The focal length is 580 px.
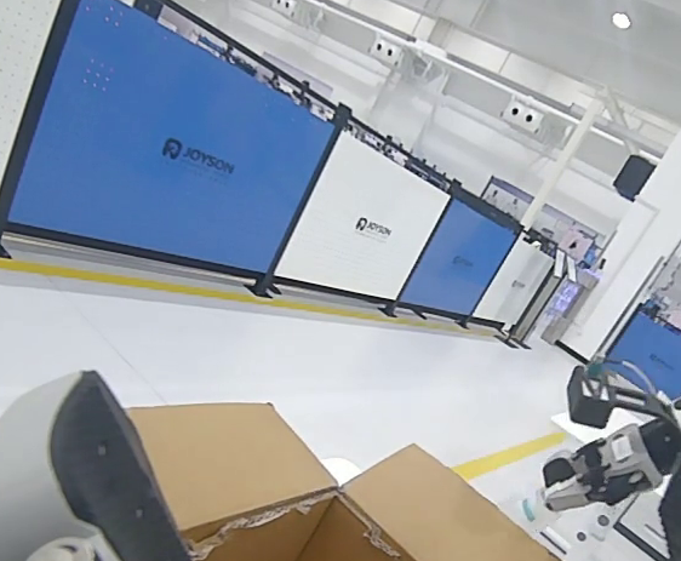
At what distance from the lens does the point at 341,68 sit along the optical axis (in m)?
8.798

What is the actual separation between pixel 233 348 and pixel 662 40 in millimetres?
7743

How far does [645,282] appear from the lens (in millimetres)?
6469

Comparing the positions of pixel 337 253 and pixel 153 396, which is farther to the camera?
pixel 337 253

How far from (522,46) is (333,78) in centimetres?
274.9

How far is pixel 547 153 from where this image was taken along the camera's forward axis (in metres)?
8.294

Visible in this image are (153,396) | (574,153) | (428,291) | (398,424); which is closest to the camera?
(153,396)

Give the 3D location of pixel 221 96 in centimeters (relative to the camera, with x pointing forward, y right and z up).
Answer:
(289.4, -54.0, 83.4)

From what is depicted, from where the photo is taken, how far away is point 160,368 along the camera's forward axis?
225.2 centimetres

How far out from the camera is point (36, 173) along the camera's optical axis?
8.228 ft

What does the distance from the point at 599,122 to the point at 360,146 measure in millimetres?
5965

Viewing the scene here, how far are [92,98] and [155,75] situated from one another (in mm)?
281

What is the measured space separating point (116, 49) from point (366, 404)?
5.998 ft

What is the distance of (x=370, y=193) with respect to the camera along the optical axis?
152.89 inches

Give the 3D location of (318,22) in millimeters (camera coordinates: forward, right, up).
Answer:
(8839, -293, 3581)

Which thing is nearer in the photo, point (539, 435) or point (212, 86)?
point (212, 86)

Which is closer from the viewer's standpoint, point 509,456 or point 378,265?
point 509,456

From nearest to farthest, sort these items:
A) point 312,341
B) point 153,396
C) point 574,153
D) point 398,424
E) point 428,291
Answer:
point 153,396
point 398,424
point 312,341
point 428,291
point 574,153

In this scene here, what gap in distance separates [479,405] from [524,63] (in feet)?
21.028

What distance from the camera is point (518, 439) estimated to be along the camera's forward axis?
11.251ft

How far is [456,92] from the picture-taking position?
29.037 feet

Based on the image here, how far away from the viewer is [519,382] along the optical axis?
4.768 metres

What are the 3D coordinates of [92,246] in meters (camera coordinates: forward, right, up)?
(2.837, -1.134, 0.149)
